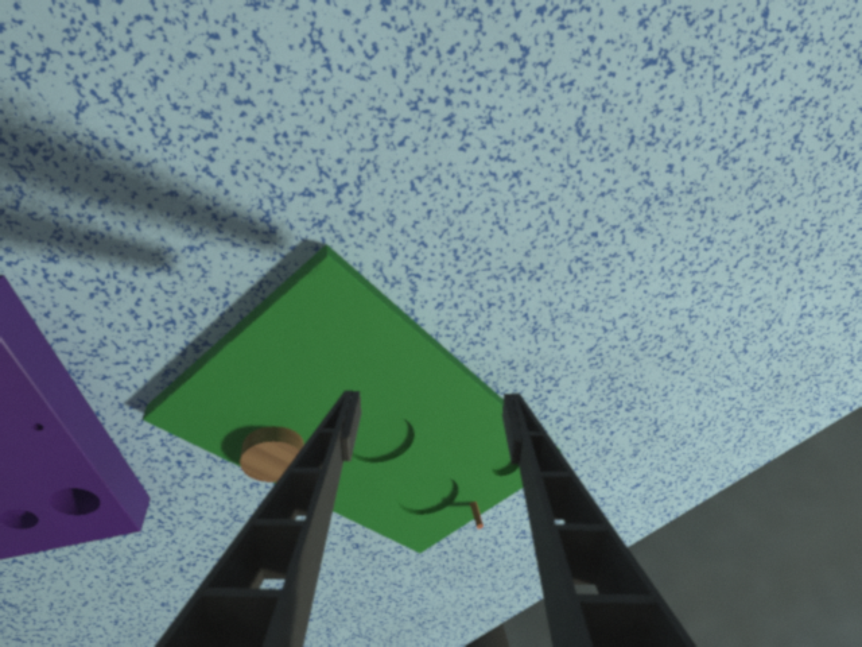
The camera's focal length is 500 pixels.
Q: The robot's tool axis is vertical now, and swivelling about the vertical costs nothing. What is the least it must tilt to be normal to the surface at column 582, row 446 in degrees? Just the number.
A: 0
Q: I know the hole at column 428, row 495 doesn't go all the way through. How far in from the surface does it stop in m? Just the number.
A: 0.004
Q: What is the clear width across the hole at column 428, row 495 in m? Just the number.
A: 0.036
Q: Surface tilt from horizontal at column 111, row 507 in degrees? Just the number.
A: 1
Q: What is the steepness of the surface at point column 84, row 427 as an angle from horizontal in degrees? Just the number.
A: 90
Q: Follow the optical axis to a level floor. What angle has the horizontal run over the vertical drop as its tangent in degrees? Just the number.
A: 38
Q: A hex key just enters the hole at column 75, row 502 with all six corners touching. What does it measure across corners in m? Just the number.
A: 0.020
